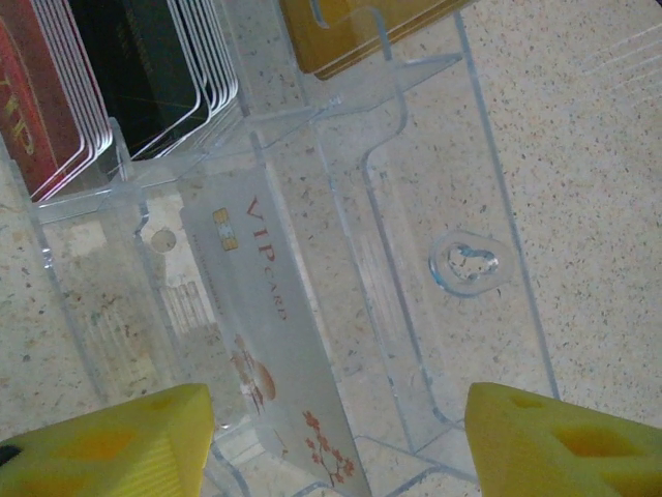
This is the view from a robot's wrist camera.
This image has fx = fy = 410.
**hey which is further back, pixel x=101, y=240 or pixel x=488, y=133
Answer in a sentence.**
Pixel x=488, y=133 is the more distant one.

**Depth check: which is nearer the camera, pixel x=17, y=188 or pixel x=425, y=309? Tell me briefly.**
Closer: pixel x=17, y=188

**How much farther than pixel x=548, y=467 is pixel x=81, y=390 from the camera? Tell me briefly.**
76 mm, approximately.

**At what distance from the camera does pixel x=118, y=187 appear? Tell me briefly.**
Roughly 143 mm.

